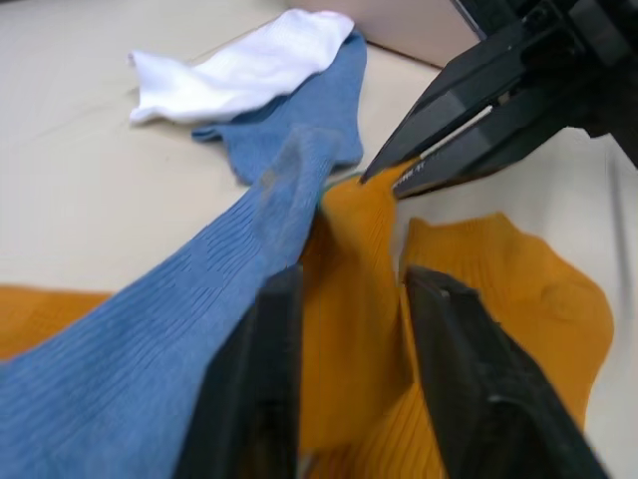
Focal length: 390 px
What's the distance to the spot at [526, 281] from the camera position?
around 187 mm
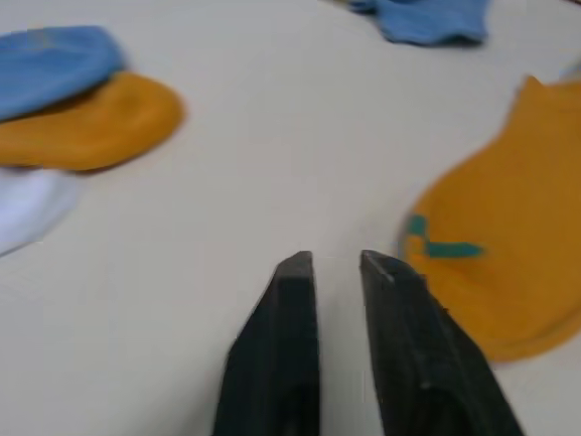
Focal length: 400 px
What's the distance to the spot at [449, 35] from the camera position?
around 289 mm
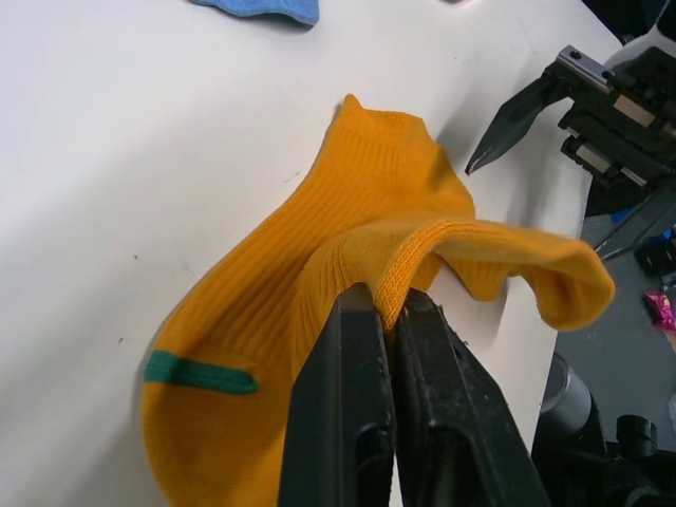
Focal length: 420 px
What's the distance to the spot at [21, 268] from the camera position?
around 127 mm
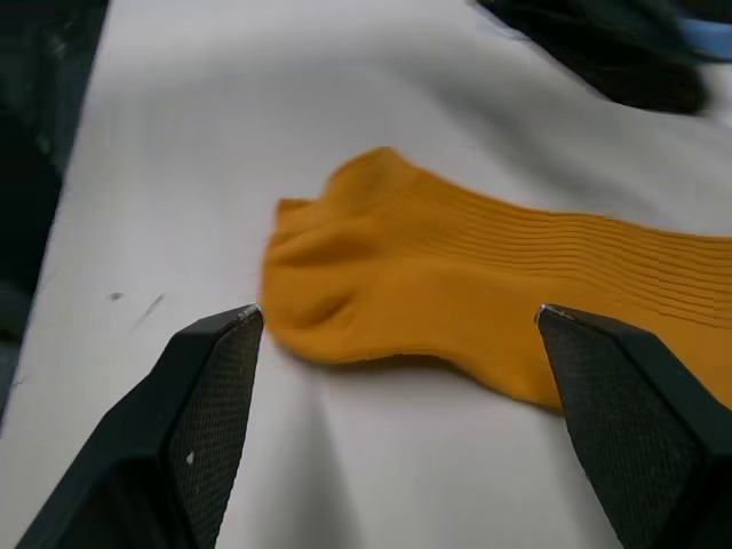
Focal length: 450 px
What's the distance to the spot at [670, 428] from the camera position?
around 61 mm
